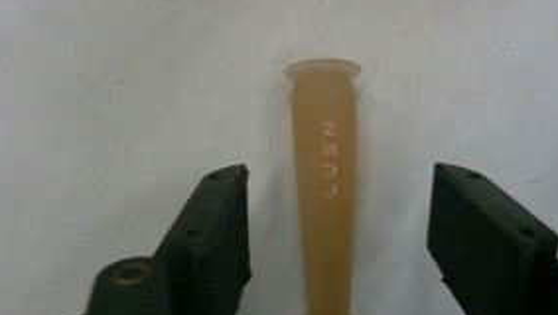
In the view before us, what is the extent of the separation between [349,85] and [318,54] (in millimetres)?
19

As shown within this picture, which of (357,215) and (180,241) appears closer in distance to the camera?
(180,241)

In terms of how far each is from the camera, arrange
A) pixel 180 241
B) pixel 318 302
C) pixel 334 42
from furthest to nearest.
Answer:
pixel 334 42, pixel 318 302, pixel 180 241

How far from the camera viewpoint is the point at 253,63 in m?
0.13

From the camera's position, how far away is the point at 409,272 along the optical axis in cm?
12.0

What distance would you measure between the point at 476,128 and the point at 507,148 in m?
0.01

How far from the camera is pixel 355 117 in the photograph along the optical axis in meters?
0.12

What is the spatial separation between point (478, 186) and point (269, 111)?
0.06 metres

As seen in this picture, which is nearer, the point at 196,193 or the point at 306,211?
the point at 196,193

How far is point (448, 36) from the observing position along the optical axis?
13.1 centimetres

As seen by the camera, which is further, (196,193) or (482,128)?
(482,128)

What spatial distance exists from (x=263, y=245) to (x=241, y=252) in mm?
31

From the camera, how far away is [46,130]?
126 mm

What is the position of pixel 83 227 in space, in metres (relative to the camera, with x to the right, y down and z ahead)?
(-0.054, 0.020, 0.121)

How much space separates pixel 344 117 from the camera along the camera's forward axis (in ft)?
0.37

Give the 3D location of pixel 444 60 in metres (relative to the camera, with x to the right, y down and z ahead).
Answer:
(0.051, -0.030, 0.130)

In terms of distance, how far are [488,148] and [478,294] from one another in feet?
0.20

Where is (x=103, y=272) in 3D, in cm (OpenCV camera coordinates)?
(-2.7, 1.8, 6.6)

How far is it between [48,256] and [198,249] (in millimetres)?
74

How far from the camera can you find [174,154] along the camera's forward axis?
0.410 feet

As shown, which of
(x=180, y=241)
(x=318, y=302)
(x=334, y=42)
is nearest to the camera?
(x=180, y=241)

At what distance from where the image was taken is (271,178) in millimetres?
124

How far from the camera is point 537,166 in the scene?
12.5 cm
